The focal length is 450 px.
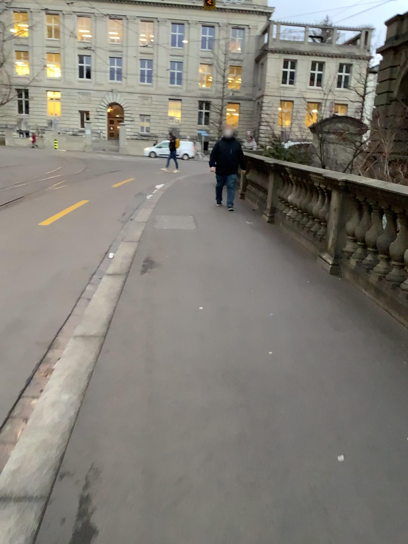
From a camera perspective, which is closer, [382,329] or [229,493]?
[229,493]

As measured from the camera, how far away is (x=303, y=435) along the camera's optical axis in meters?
2.26

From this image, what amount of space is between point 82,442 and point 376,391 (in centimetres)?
169

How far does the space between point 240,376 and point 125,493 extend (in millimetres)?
1120

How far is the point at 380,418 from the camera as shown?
241cm

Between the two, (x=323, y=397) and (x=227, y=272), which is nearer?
(x=323, y=397)

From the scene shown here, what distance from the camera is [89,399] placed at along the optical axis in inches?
99.3

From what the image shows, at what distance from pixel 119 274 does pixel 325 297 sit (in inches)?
84.0

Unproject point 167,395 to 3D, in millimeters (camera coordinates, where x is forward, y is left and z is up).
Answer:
(2584, 203, -743)

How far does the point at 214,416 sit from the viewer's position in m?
2.40

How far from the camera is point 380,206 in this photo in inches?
165

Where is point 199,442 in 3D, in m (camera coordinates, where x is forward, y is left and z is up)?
(2.20, 0.02, -0.86)

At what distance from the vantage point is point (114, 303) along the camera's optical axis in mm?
3965

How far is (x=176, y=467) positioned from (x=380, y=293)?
267 centimetres

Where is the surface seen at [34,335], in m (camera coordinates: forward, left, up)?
(3.48, 1.31, -0.54)

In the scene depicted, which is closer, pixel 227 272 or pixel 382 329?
pixel 382 329

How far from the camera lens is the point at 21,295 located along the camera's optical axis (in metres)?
4.32

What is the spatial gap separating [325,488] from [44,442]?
132 cm

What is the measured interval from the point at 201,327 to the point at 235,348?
1.40 feet

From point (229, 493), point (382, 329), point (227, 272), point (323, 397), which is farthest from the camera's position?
point (227, 272)

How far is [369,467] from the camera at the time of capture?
6.74ft

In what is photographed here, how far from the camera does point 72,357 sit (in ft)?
9.80

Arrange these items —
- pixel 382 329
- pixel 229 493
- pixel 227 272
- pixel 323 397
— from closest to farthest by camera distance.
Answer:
pixel 229 493 < pixel 323 397 < pixel 382 329 < pixel 227 272
